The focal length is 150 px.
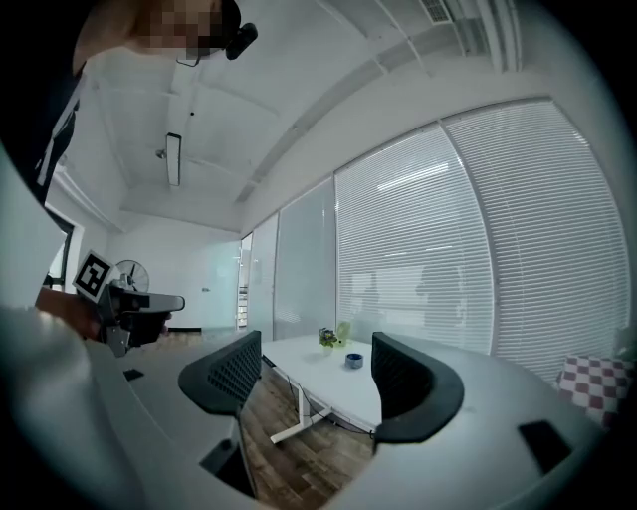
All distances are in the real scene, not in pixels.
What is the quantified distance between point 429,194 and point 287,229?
4.839 feet

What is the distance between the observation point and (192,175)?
2.117 metres

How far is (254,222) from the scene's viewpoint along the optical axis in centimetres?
256.1

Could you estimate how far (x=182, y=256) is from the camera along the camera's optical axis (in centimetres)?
239.4

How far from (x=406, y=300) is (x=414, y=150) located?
100.6 centimetres

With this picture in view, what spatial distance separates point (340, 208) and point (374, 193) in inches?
12.57

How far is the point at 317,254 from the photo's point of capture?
136.9 cm

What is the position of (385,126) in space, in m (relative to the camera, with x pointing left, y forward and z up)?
(-0.551, 0.983, 1.104)

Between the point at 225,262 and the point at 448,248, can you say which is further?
the point at 225,262

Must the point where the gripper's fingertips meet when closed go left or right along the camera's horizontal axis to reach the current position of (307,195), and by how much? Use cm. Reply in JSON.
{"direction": "left", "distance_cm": 14.7}

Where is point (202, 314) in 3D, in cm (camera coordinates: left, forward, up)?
(234.2, 241.6, -115.8)

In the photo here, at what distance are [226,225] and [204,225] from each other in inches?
18.91

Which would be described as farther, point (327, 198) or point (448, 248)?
point (327, 198)

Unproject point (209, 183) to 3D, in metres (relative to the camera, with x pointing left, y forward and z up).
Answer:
(2.220, 2.428, 1.439)

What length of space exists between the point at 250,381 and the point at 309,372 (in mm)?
648

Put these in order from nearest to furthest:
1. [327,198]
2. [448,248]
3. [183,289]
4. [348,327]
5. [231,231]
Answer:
[448,248]
[348,327]
[327,198]
[183,289]
[231,231]

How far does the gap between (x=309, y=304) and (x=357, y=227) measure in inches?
31.76

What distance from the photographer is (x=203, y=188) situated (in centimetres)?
252.9

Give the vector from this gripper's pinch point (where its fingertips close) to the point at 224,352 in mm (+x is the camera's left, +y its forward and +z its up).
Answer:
(38, -50, 8)

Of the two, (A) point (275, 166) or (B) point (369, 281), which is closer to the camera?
(B) point (369, 281)

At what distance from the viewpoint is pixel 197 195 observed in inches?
104.39

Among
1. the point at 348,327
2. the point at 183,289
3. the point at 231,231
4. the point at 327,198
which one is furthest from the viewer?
the point at 231,231

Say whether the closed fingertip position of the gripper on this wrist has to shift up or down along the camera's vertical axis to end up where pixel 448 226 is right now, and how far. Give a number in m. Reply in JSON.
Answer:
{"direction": "up", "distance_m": 0.212}

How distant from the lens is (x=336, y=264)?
1.199 m

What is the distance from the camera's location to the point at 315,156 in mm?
1590

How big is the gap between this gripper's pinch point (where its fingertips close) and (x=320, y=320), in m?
1.228

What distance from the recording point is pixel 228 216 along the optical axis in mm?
3079
